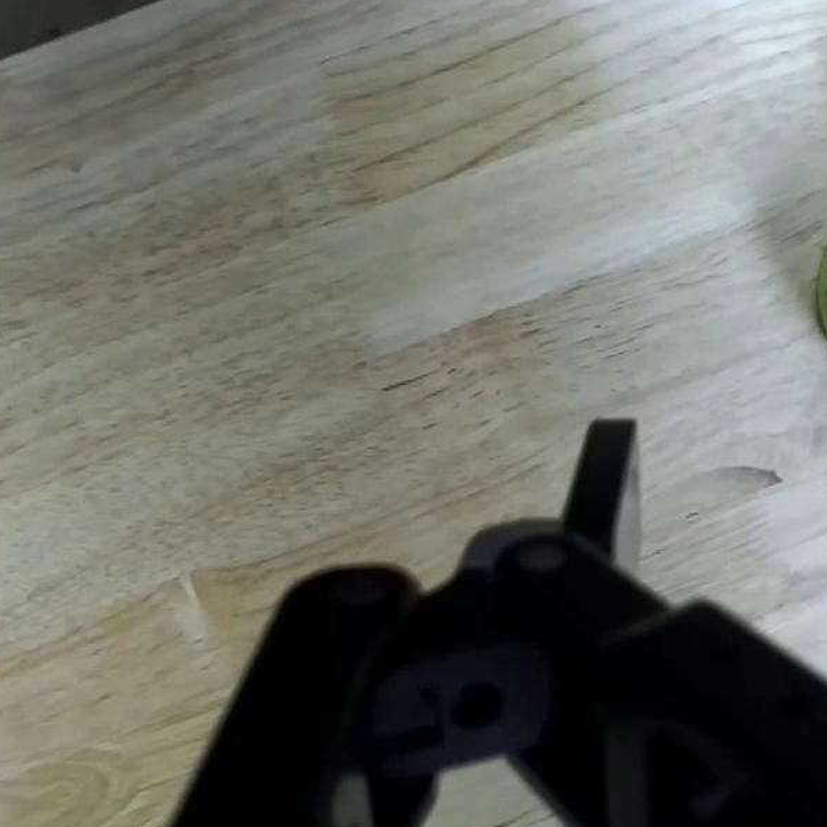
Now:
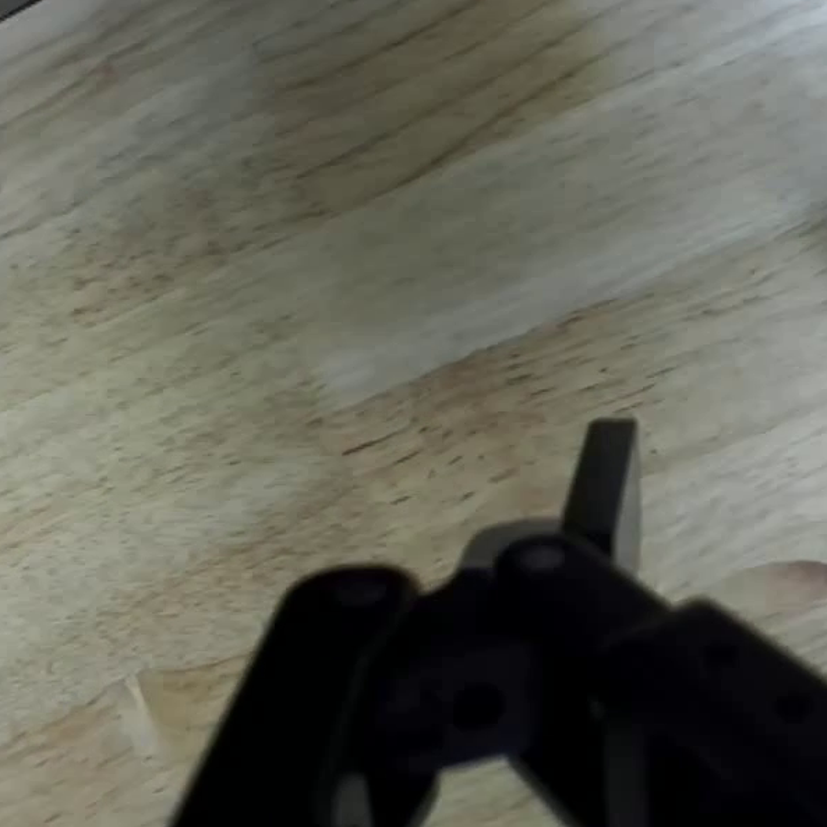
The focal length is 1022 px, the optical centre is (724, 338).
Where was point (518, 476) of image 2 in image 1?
[526, 406]
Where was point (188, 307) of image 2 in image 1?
[252, 271]
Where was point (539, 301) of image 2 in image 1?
[549, 273]
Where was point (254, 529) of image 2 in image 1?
[302, 451]
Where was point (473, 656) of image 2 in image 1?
on the gripper
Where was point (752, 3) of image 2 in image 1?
[722, 59]
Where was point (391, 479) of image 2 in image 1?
[422, 409]
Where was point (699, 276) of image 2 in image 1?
[673, 258]
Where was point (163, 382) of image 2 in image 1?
[226, 332]
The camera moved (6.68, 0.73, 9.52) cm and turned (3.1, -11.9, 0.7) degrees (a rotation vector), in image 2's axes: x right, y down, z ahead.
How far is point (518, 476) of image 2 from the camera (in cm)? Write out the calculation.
In image 1: (526, 406)
Lens distortion: small
Without the rotation = (526, 406) rotated by (-3.1, 11.9, -0.7) degrees = (741, 461)
Shift in x = 741 − 518 = 223 px
Pixels from centre = 741 − 724 = 17 px
Depth = (focal length × move right − pixels from centre × move ahead) ÷ shift = (1022 × 6.68 − 17 × 9.52) ÷ 223 = (6826.96 − 161.84) ÷ 223 = 6665.12 ÷ 223 = 29.9 cm
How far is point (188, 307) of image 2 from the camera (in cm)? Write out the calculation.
In image 1: (252, 271)
Lens distortion: small
Without the rotation = (252, 271) rotated by (-3.1, 11.9, -0.7) degrees = (490, 333)
Shift in x = 490 − 188 = 302 px
Pixels from centre = 490 − 724 = -234 px
Depth = (focal length × move right − pixels from centre × move ahead) ÷ shift = (1022 × 6.68 − (-234) × 9.52) ÷ 302 = (6826.96 − (-2227.68)) ÷ 302 = 9054.64 ÷ 302 = 30.0 cm
